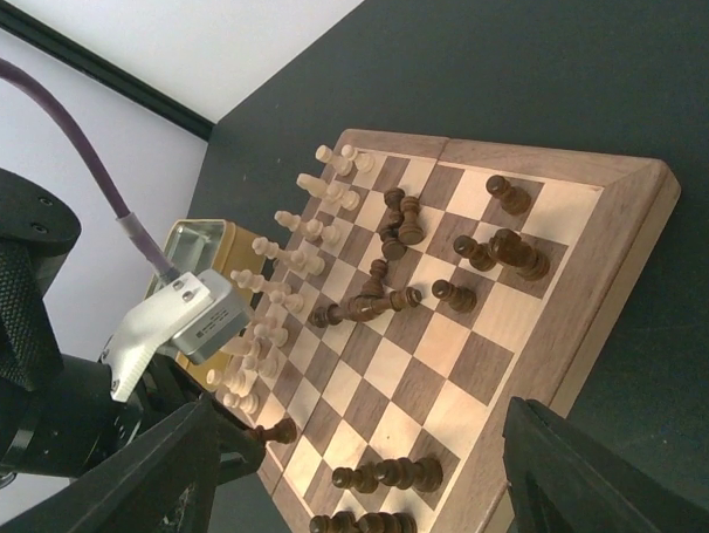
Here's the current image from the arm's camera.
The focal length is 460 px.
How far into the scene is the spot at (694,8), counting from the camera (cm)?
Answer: 25.3 centimeters
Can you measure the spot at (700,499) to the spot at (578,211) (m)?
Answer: 0.134 meters
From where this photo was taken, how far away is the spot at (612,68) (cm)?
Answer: 27.7 centimeters
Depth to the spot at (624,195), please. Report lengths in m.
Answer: 0.220 meters
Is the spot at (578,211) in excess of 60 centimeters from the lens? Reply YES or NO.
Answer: NO
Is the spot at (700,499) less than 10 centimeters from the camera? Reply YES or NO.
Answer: NO
